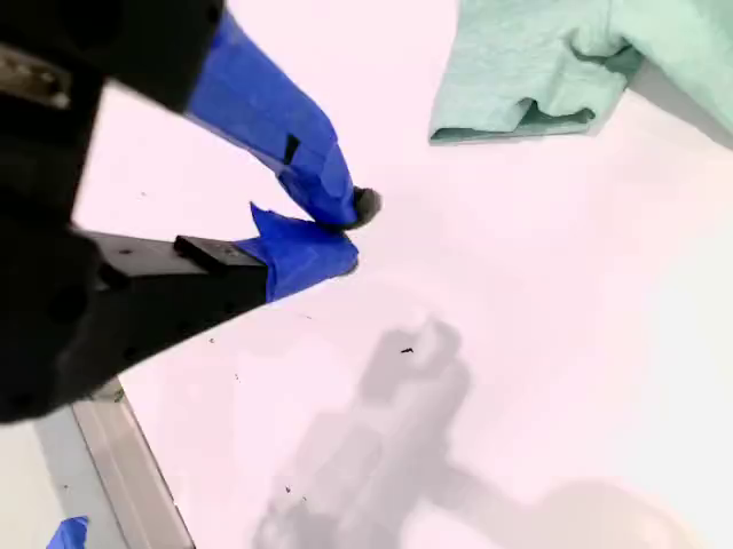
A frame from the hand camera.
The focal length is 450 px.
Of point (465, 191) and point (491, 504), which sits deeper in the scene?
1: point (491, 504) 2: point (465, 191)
2
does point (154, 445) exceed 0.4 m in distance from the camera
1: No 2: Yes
1
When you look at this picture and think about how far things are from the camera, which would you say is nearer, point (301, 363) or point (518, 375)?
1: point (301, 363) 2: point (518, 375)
2
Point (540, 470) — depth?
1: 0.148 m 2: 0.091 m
1
